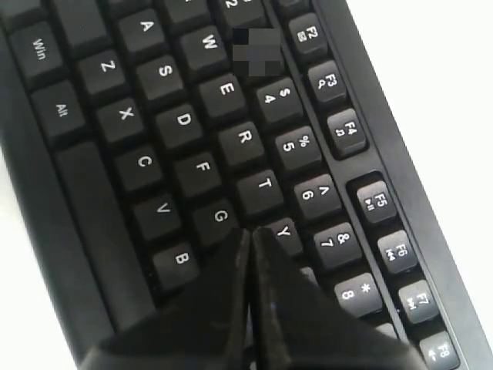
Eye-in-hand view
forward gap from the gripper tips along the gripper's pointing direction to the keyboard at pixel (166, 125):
1.4 in
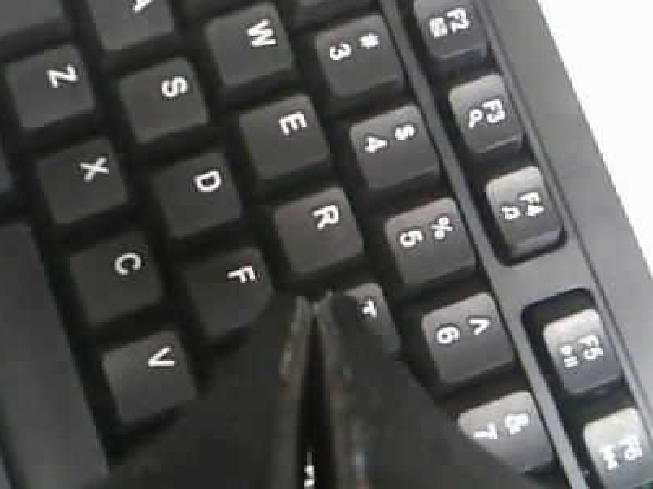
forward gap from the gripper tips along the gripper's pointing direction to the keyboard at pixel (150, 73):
1.9 in
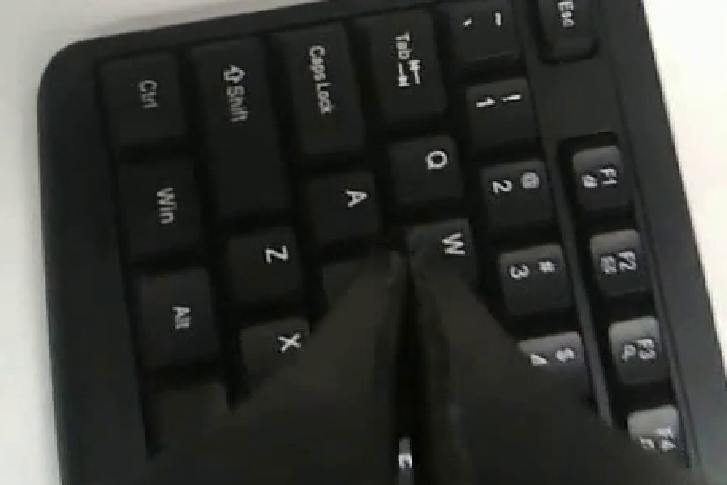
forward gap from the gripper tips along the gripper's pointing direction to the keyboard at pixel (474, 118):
2.4 in
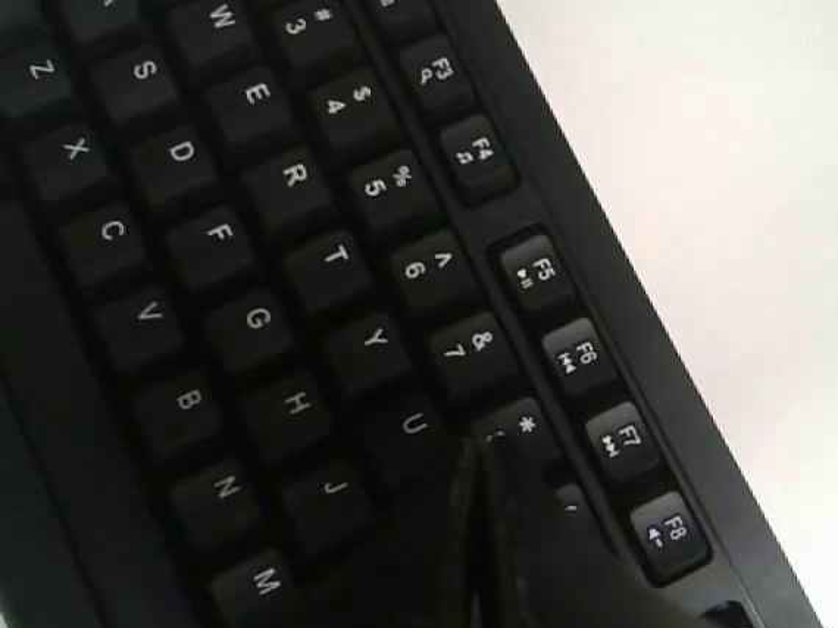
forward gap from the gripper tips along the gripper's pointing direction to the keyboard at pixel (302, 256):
1.6 in
